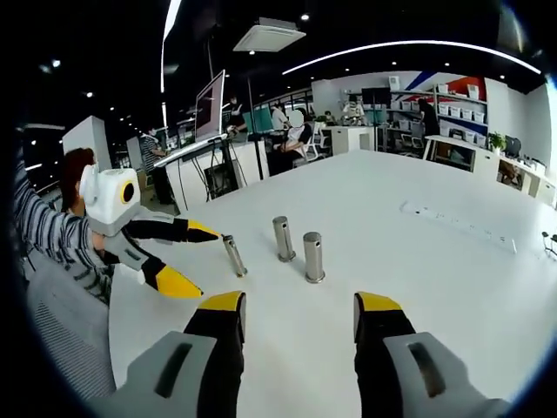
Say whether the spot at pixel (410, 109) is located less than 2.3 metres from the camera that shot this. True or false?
false
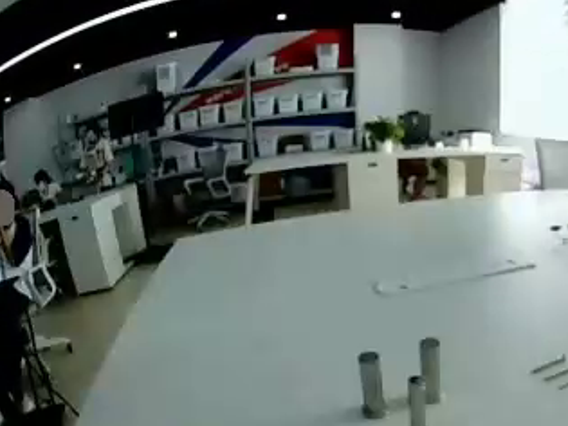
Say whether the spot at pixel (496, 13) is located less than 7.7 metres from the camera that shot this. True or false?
true
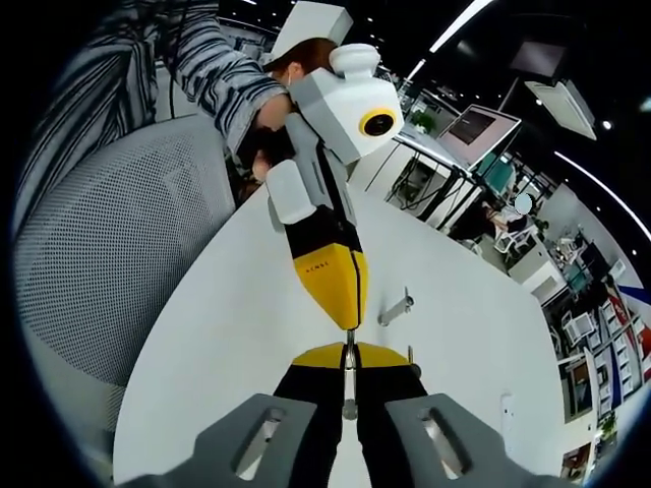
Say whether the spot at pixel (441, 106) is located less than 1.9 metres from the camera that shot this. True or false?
false
